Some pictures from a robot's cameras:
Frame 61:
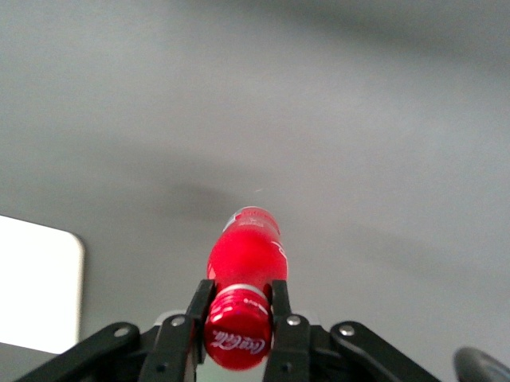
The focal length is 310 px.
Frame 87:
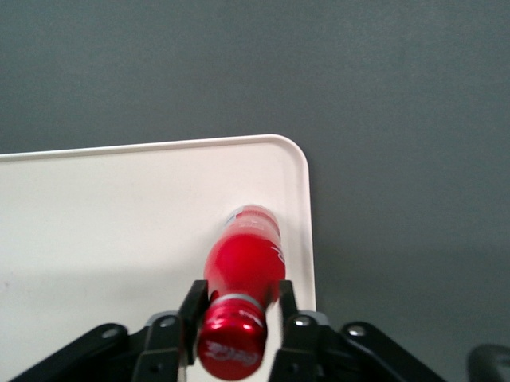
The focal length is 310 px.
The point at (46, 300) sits 12.2 inches from the camera.
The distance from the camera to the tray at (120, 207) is 11.7 inches.
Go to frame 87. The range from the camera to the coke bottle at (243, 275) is 5.8 inches.
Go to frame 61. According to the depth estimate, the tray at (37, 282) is 21.0 inches from the camera.
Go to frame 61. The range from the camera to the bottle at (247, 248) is 6.7 inches.
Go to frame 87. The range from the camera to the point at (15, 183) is 11.6 inches.
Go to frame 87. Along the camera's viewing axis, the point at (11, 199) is 11.7 inches out.
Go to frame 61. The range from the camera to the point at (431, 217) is 18.3 inches.
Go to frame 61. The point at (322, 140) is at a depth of 17.7 inches.
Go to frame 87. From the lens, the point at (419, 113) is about 11.3 inches away.
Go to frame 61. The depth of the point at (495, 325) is 19.7 inches.
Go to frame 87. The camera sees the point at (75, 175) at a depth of 11.6 inches.
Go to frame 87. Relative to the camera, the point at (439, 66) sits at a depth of 11.1 inches.
